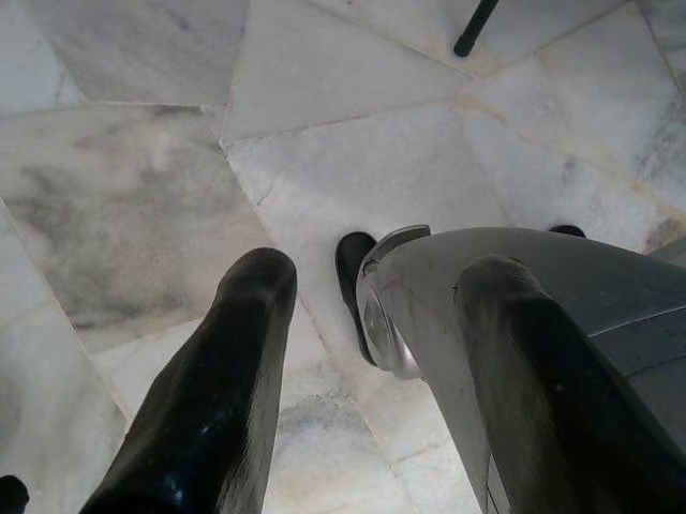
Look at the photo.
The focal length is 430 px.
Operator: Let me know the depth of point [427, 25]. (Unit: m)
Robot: 0.577
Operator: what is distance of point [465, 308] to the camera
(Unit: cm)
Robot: 9.9
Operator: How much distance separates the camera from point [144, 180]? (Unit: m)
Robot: 0.579
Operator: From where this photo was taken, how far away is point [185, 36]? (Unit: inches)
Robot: 22.3
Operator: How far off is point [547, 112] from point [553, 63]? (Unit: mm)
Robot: 69
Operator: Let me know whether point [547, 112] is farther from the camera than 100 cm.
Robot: No.
